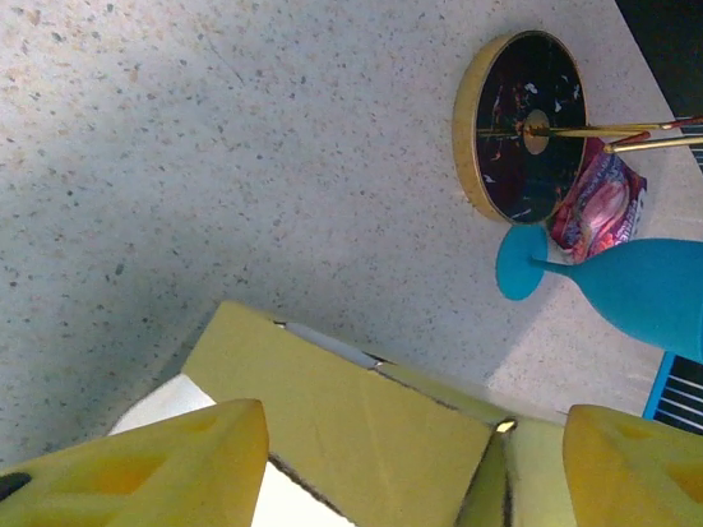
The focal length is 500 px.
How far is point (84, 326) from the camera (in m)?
0.236
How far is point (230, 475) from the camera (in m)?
0.077
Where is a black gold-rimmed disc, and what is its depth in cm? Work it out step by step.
Location: (519, 82)
Endpoints: (519, 33), (519, 222)
Apparent size = 222 − 33 = 189 px
Physical size ≈ 14.5 cm
Depth = focal length × physical size / apparent size = 500 × 14.5 / 189 = 38.4 cm
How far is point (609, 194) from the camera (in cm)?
47.9
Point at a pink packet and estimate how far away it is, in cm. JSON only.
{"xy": [596, 218], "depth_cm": 48.7}
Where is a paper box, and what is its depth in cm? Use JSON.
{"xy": [438, 470], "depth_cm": 10.7}
